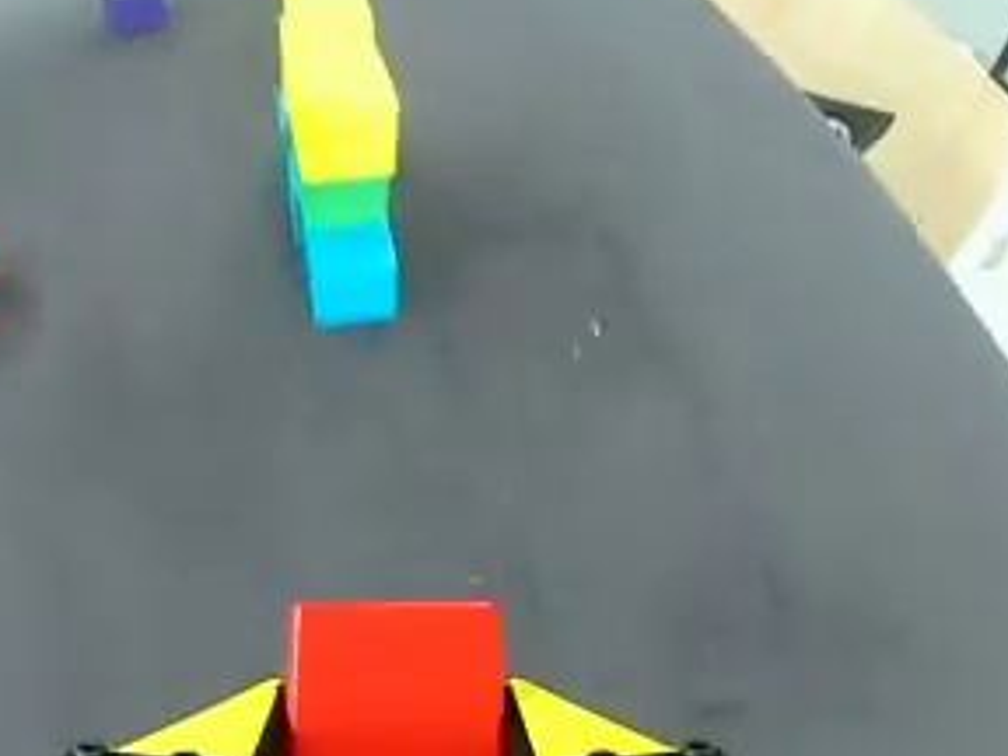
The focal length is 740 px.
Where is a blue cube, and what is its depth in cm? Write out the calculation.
Pixel: (348, 257)
Edges: (348, 229), (354, 324)
Size in pixels = sqrt((354 - 348)^2 + (324 - 229)^2) = 95 px
Actual size: about 3.5 cm
Distance = focal length * actual size / size in pixels = 740 * 3.5 / 95 = 27.3 cm
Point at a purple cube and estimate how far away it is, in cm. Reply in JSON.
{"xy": [131, 1], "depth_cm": 37.1}
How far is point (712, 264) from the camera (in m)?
0.309
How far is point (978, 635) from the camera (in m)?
0.219
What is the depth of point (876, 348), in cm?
29.2
